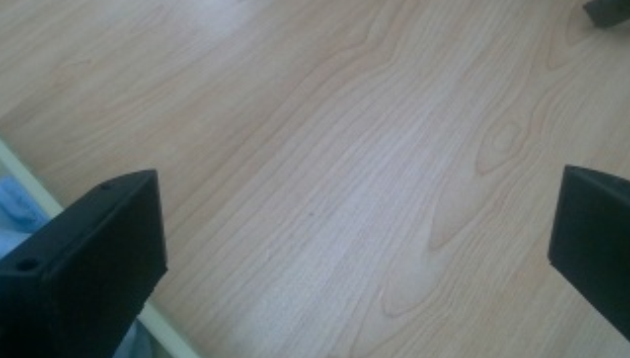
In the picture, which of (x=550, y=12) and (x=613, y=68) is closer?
(x=613, y=68)

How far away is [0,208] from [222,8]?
8.62 inches

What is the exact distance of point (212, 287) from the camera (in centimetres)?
23.4

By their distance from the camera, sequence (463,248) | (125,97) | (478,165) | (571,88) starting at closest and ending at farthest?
(463,248) < (478,165) < (571,88) < (125,97)

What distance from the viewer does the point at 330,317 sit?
0.728 ft

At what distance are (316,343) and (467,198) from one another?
11.5 cm

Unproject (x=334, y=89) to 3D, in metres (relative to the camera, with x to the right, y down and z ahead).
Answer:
(0.013, -0.061, 0.290)

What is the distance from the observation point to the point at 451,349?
21.0cm

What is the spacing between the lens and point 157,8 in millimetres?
344

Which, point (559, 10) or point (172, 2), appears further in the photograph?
point (172, 2)

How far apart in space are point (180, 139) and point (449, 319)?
0.637 feet

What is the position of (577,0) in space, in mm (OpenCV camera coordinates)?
(195, -132, 310)

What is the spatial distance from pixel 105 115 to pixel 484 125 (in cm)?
25.5

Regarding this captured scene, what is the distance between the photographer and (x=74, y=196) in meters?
0.267

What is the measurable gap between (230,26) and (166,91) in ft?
0.241

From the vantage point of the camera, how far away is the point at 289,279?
0.763 feet

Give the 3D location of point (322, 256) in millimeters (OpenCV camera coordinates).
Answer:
(4, 42, 237)

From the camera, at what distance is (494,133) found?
0.865 ft

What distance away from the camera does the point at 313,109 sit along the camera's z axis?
0.929 feet

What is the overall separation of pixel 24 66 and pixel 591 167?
1.324 ft

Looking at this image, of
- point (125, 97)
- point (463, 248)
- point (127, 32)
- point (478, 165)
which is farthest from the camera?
point (127, 32)

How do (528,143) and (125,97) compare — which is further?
(125,97)

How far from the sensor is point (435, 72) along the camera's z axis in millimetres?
289
